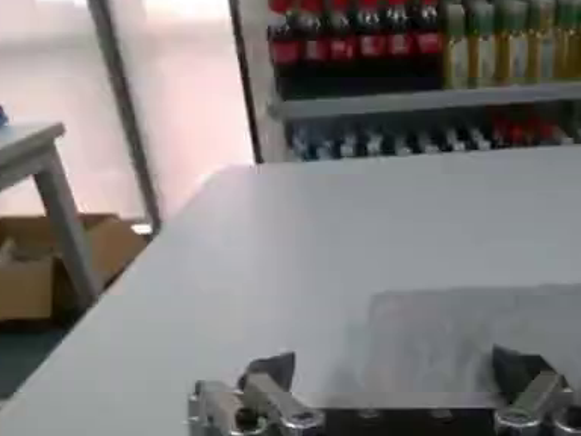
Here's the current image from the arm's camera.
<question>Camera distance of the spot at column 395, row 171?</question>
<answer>roughly 51.7 cm</answer>
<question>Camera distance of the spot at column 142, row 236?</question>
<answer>roughly 219.0 cm</answer>
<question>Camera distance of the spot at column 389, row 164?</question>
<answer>roughly 53.8 cm</answer>
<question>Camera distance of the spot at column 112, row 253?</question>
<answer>roughly 199.3 cm</answer>
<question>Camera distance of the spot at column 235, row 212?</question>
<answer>roughly 47.4 cm</answer>
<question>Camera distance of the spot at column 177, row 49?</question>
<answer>roughly 191.5 cm</answer>
